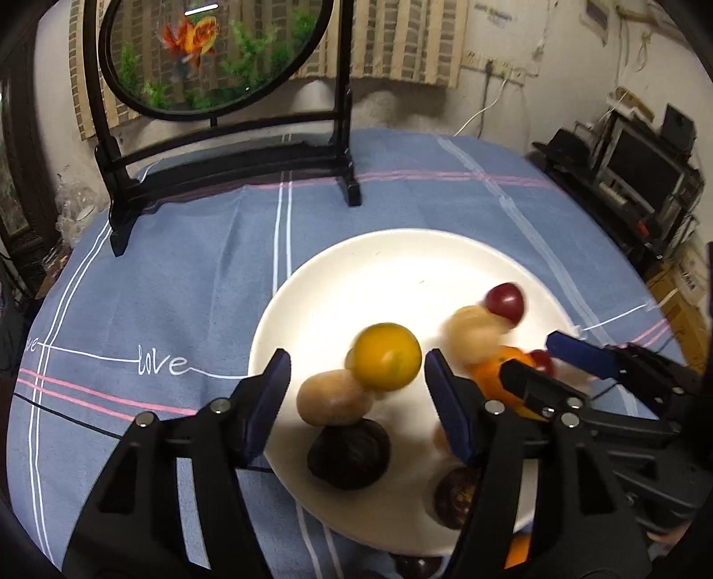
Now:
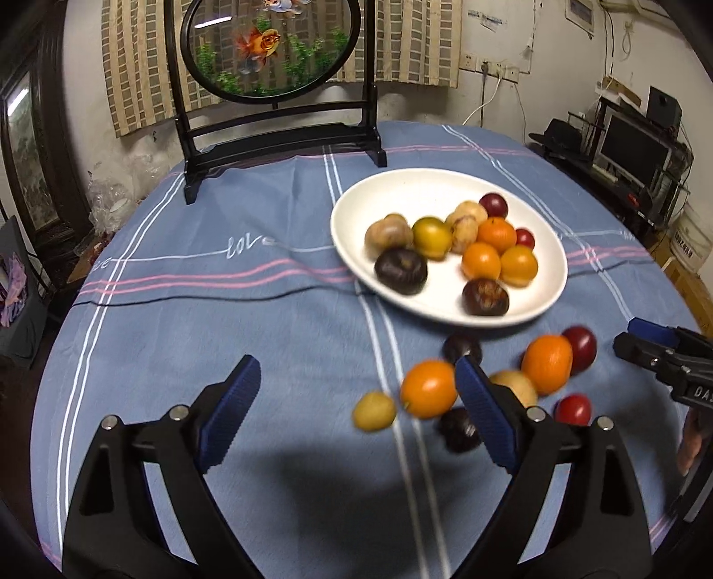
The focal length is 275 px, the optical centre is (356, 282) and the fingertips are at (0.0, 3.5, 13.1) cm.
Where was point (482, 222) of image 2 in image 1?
[489, 343]
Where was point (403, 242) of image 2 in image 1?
[353, 420]
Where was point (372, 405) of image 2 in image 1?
out of view
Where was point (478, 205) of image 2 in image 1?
[485, 309]
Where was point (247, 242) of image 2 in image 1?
[153, 362]
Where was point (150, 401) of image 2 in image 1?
out of view
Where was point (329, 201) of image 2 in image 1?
[270, 278]
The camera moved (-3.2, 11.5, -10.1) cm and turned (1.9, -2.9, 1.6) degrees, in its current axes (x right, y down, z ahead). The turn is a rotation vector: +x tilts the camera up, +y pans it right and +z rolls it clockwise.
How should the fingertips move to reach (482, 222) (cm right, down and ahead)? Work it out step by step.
Same point in image 1: (489, 343)
Lens distortion: too large to triangulate
Depth by eye ≈ 26.0 cm
Right of the camera ≈ 13.2 cm
Down from the camera ≈ -6.3 cm
From the fingertips = (right, down, depth) − fingertips = (13.2, -6.3, 26.0) − (0.0, 3.5, 13.1) = (13.2, -9.8, 12.9) cm
Between the fingers? no
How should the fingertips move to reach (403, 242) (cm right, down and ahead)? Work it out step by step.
Same point in image 1: (353, 420)
Lens distortion: small
Without the rotation = (353, 420) rotated by (-1.9, 2.9, -1.6) degrees = (371, 432)
Parallax in y = 432 − 242 = 190 px
Pixels from centre = 432 − 282 = 150 px
Depth = (focal length × move down − pixels from centre × move ahead) / parallax = (275 × 11.5 − 150 × (-10.1)) / 190 = (3162.5 − (-1515)) / 190 = 4677.5 / 190 = 24.6 cm
Right of the camera ≈ 4.4 cm
Down from the camera ≈ -3.6 cm
From the fingertips = (right, down, depth) − fingertips = (4.4, -3.6, 24.6) − (0.0, 3.5, 13.1) = (4.4, -7.1, 11.5) cm
Between the fingers? no
